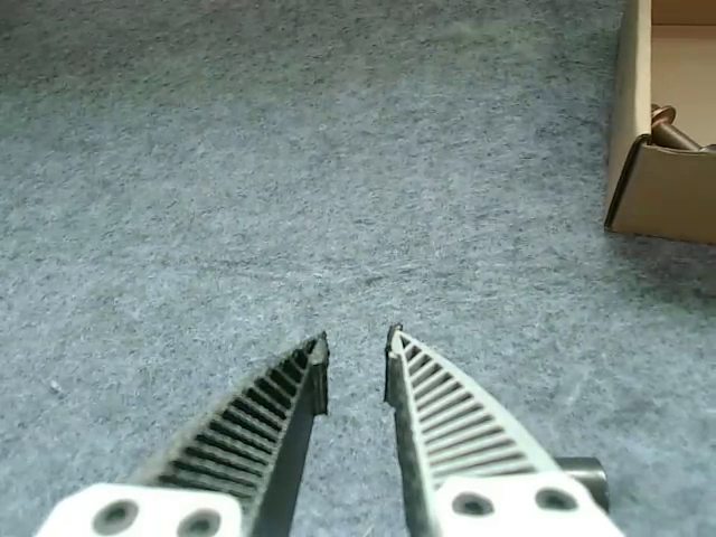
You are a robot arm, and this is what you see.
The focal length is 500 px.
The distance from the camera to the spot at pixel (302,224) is 24.9 cm.
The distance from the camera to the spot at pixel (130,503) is 7.4 cm.
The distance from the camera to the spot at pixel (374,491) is 17.2 cm.
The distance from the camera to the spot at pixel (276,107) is 30.7 cm.
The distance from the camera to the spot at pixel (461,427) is 9.4 cm.
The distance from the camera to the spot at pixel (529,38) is 29.7 cm.
